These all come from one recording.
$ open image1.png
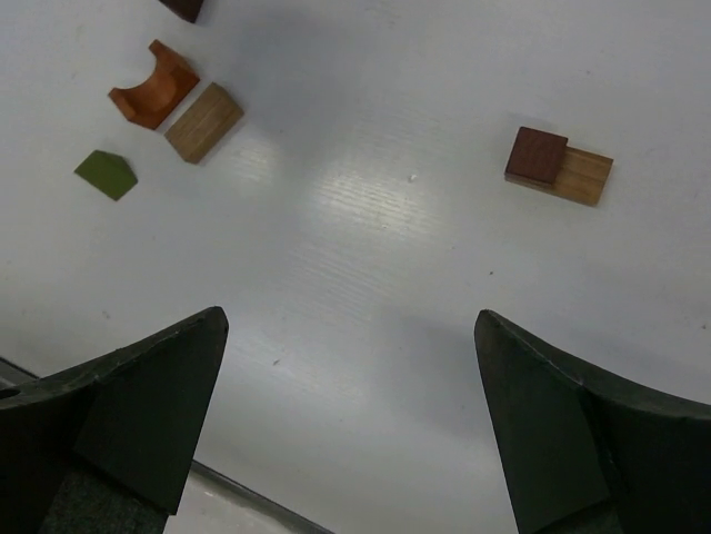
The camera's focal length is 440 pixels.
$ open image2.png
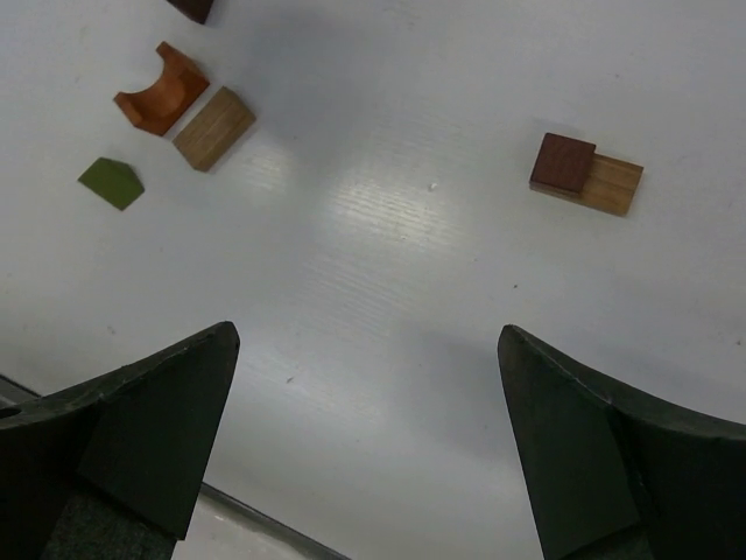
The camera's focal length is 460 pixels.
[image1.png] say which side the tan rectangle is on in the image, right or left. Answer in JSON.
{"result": "left"}

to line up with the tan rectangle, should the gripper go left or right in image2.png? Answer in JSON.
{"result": "left"}

